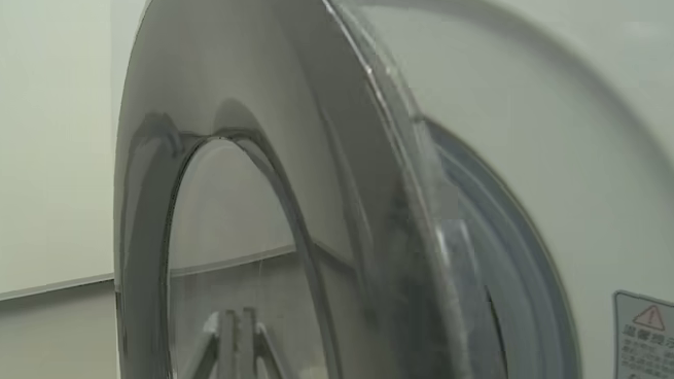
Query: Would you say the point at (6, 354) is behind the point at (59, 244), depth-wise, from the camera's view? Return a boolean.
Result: false
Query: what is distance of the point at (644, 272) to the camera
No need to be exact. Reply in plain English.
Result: From where the picture was taken, the point at (644, 272) is about 0.22 m away.
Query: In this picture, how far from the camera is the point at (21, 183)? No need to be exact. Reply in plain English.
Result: The point at (21, 183) lies at roughly 1.13 m from the camera.
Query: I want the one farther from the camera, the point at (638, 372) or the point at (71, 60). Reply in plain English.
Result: Measured from the camera, the farther of the point at (638, 372) and the point at (71, 60) is the point at (71, 60).
